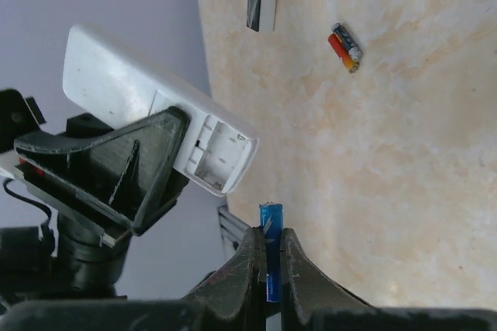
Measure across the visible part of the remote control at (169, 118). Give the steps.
Actual size ≈ 13.2 cm
Endpoints: (65, 50), (247, 169)
Size in the image = √((247 - 65)² + (169 - 50)²) = 217 px
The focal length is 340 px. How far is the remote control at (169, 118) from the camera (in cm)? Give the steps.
Distance from the camera = focal length × actual size / size in the image = 340 × 13.2 / 217 = 20.7 cm
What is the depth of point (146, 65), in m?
0.196
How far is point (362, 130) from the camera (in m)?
0.322
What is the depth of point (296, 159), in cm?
43.4
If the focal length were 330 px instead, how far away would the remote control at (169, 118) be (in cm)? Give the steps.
Distance from the camera = focal length × actual size / size in the image = 330 × 13.2 / 217 = 20.1 cm
